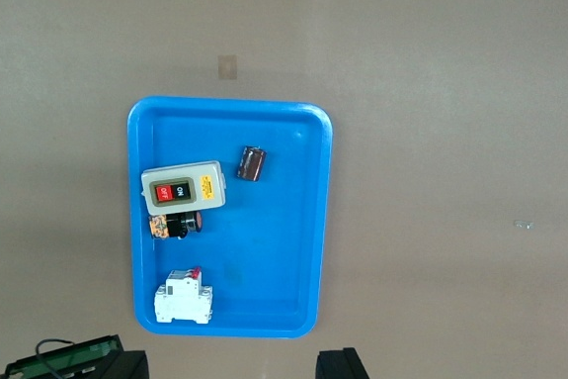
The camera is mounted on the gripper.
Query: Scanning sideways across the image, starting from which edge, left or right, would the cream plastic switch box @ (182, 188) turn up sooner?
Result: left
Query: With a single light equally far from each, which of the blue tray @ (257, 249) or the cream plastic switch box @ (182, 188) would shade a bigger patch of the surface behind it?
Result: the blue tray
Query: Which way must the camera pan, left or right, for the cream plastic switch box @ (182, 188) to arrive at the middle of the frame?
Result: left
